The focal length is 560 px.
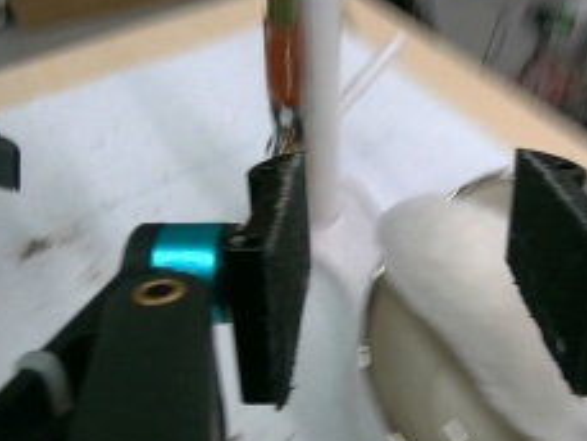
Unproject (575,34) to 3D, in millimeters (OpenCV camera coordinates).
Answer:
(801, -530, 1497)

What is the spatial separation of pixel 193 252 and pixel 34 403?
29 millimetres

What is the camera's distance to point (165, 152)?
0.387 meters

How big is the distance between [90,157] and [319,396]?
0.228 meters

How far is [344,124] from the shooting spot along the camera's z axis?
1.299 ft

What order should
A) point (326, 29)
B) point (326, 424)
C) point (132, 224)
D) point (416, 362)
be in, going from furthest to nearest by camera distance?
1. point (132, 224)
2. point (326, 424)
3. point (326, 29)
4. point (416, 362)

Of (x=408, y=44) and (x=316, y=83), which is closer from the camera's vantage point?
(x=316, y=83)

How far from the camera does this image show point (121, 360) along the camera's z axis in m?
0.065

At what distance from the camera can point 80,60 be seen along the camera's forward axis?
0.481m

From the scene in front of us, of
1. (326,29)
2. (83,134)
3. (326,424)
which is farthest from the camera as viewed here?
(83,134)

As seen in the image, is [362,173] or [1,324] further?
[362,173]

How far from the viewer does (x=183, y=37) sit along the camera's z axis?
19.43 inches

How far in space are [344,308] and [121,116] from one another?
0.227 m

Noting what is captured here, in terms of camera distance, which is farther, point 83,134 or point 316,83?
point 83,134

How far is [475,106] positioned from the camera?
0.410 metres

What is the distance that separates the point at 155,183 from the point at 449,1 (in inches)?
72.56

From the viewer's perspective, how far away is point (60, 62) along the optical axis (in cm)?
47.9

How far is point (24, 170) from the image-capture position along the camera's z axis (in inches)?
15.09

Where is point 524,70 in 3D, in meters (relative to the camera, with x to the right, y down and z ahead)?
(0.686, -0.447, 1.587)

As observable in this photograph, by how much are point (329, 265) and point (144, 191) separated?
0.442ft

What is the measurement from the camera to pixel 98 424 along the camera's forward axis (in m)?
0.057

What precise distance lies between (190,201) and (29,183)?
0.105 m

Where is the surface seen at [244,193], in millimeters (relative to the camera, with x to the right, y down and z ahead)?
(-29, -17, 355)
